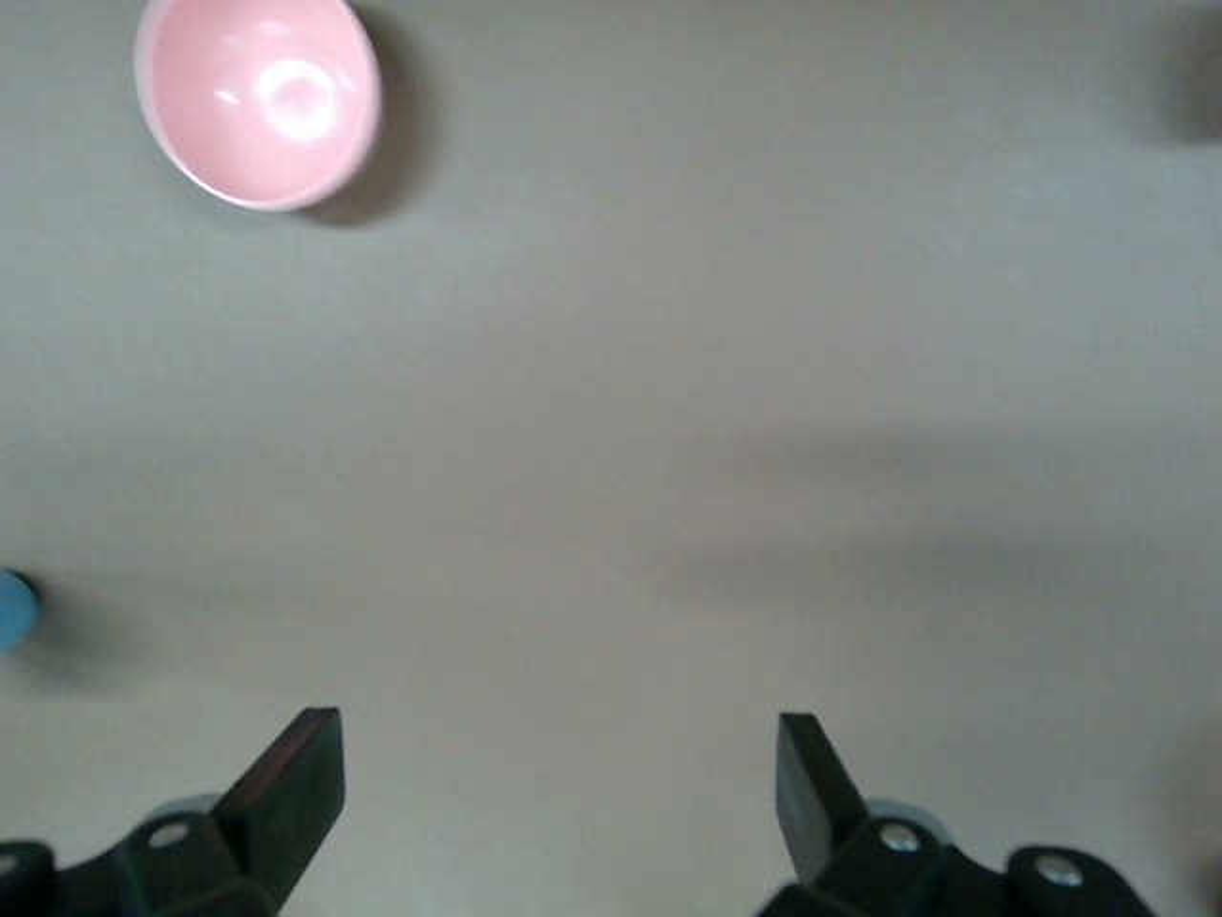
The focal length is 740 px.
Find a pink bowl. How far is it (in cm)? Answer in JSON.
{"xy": [260, 90], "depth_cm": 45.3}
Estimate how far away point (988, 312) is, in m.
0.480
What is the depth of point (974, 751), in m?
0.556
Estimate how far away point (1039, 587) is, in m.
0.523
